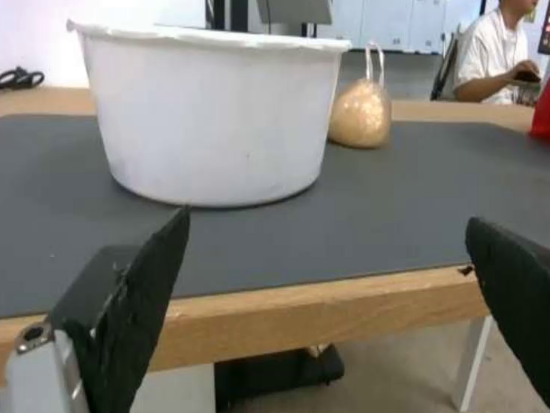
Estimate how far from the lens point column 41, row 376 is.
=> approximately 7.0 centimetres
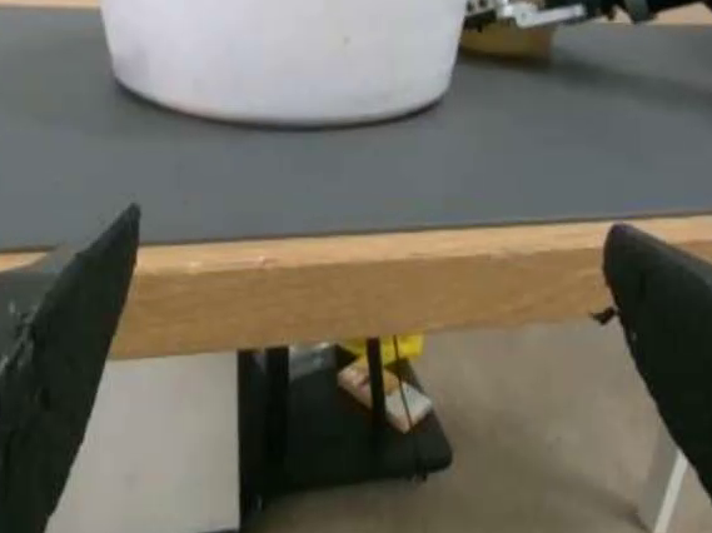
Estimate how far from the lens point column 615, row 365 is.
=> approximately 167.1 centimetres
